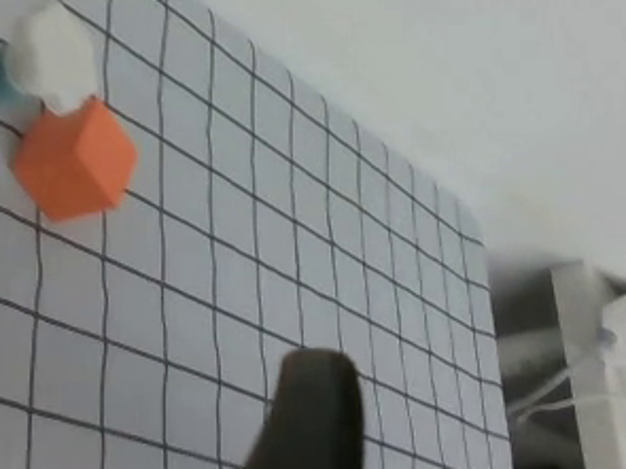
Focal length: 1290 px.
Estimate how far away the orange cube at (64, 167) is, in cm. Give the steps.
Real size ≈ 4.9 cm
Endpoints: (29, 192), (121, 128)
Size in the image = √((121 − 29)² + (192 − 128)²) = 112 px
Depth = focal length × real size / size in the image = 1290 × 4.9 / 112 = 56.4 cm
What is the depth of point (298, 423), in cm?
10.4
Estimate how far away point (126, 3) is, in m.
0.681
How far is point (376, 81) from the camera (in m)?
0.809
